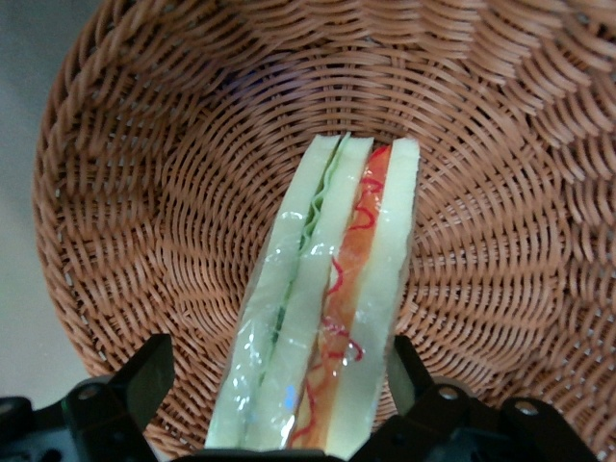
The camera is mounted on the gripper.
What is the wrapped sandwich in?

A brown wicker basket

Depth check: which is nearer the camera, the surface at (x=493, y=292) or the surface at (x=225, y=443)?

surface at (x=225, y=443)

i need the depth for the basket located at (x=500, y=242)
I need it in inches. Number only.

6.8

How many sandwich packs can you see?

There is one sandwich pack.

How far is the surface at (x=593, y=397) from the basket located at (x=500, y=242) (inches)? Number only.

3.1

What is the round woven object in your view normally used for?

Holding or carrying things

